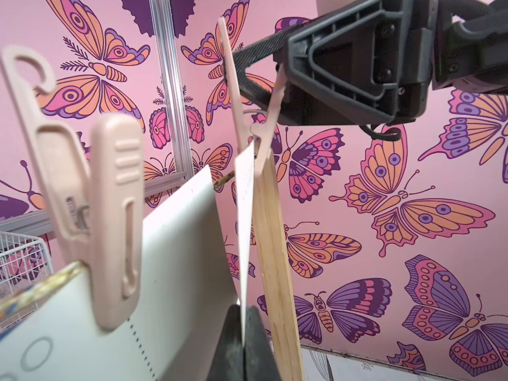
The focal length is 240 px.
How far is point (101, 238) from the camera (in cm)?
6.4
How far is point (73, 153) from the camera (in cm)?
6.7
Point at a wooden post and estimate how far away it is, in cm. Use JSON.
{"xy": [269, 231], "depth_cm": 21.7}
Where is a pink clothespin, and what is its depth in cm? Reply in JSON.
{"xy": [92, 192], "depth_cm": 6.4}
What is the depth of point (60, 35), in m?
0.429
